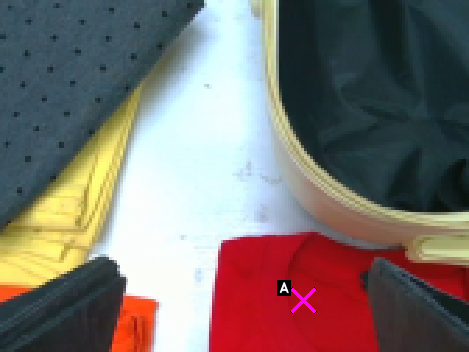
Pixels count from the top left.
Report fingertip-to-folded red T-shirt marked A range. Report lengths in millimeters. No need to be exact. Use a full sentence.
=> The gap between the jaw tips and the folded red T-shirt marked A is about 165 millimeters.
